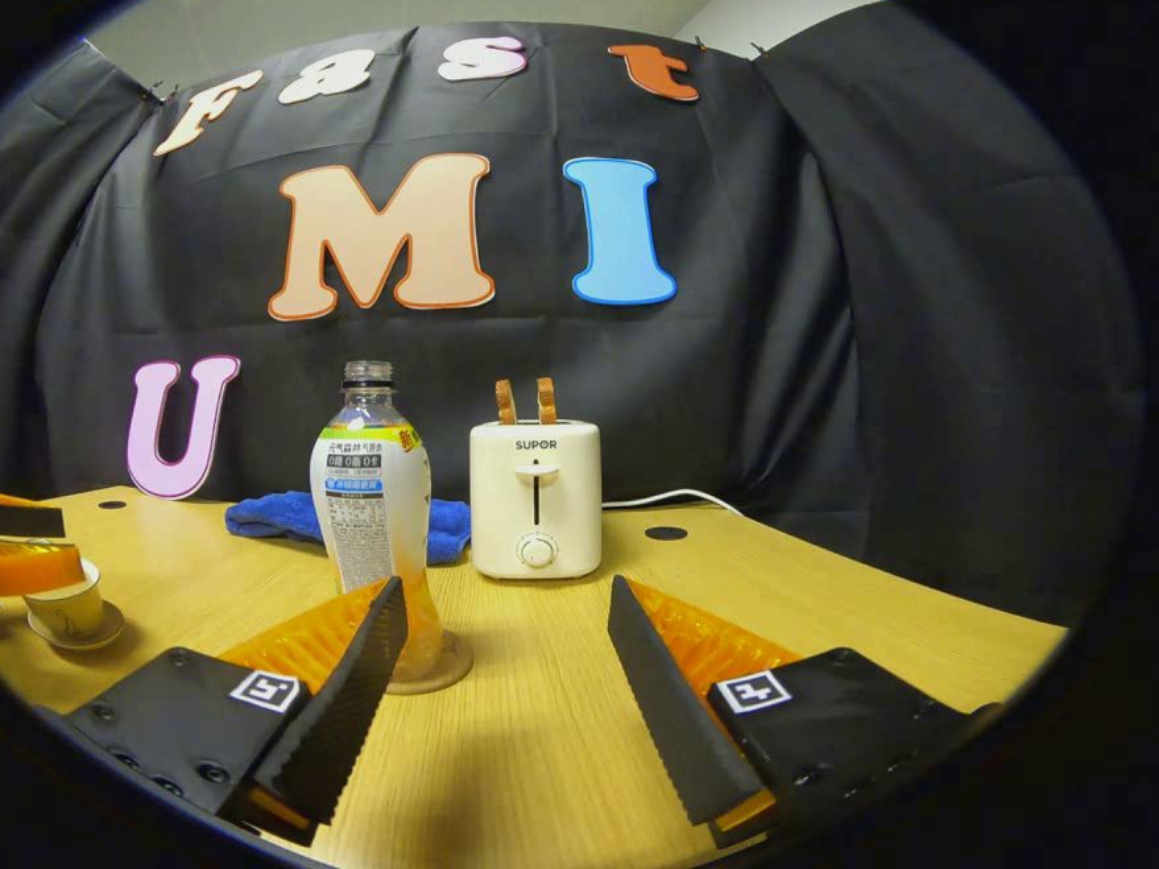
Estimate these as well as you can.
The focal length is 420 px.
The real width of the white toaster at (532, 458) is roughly 0.127 metres.
